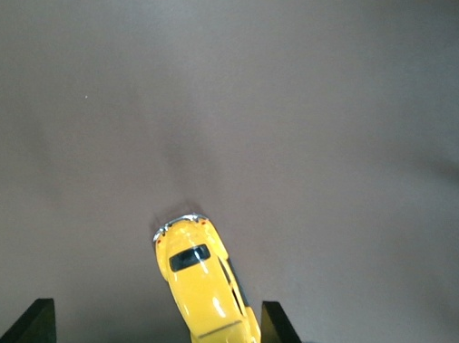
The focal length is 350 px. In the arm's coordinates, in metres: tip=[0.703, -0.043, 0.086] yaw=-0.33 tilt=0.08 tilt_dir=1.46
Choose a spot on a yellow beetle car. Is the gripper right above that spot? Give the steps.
Yellow beetle car: at (195, 266)
Going straight down, the gripper lands at: (168, 269)
Error right in the image ≈ 0.017 m
Error up in the image ≈ 0.003 m
Image right, in the arm's axes = (cos(yaw), sin(yaw)) = (cos(-0.33), sin(-0.33)) = (0.946, -0.324)
Image up, in the arm's axes = (-sin(yaw), cos(yaw)) = (0.324, 0.946)
Move = error right × image right + error up × image up = 0.017 × (0.946, -0.324) + 0.003 × (0.324, 0.946) = (0.017, -0.003) m
Goal = tip + move = (0.703, -0.043) + (0.017, -0.003) = (0.720, -0.046) m
Length of the move = √(0.017² + (-0.003)²) = 0.017 m
Lined up (within 0.02 m)? 0.017 < 0.02, so yes
